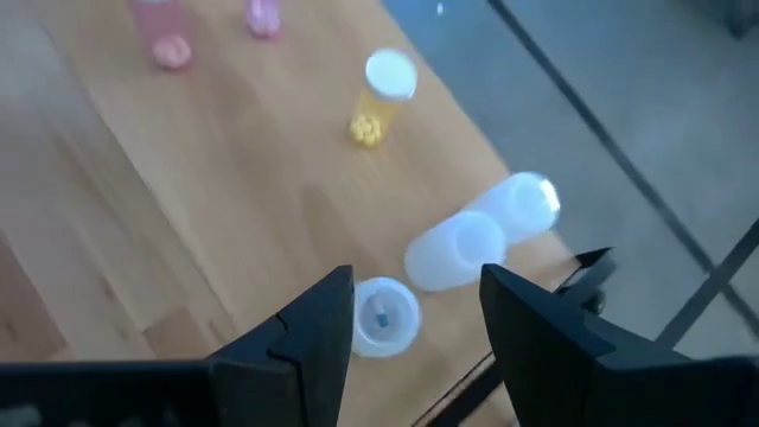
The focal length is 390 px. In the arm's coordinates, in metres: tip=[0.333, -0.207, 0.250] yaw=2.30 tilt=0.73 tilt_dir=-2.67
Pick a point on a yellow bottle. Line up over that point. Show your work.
Yellow bottle: at (378, 97)
Spot straight below the gripper: (359, 313)
Gap right in the picture ≈ -0.003 m
Gap up in the picture ≈ 0.099 m
Picture right, in the arm's axes = (cos(yaw), sin(yaw)) = (cos(2.30), sin(2.30)) = (-0.666, 0.746)
Picture up, in the arm's axes = (-sin(yaw), cos(yaw)) = (-0.746, -0.666)
Move = gap right * picture right + gap up * picture up = -0.003 * (-0.666, 0.746) + 0.099 * (-0.746, -0.666) = (-0.072, -0.068) m
New position = tip + move = (0.333, -0.207) + (-0.072, -0.068) = (0.261, -0.275) m
Length of the move = sqrt((-0.072)^2 + (-0.068)^2) = 0.099 m
Lined up to begin with (within 0.02 m)? 0.099 >= 0.02, so no
